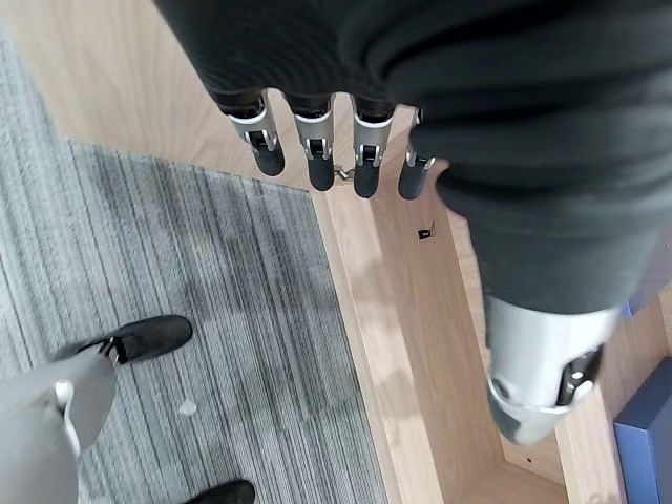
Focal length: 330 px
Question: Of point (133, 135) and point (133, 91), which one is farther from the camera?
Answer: Point (133, 135)

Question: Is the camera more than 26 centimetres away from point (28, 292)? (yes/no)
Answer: Yes

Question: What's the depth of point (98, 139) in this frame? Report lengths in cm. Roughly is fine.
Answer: 49 centimetres

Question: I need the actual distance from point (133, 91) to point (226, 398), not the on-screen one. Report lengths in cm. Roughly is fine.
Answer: 49 centimetres

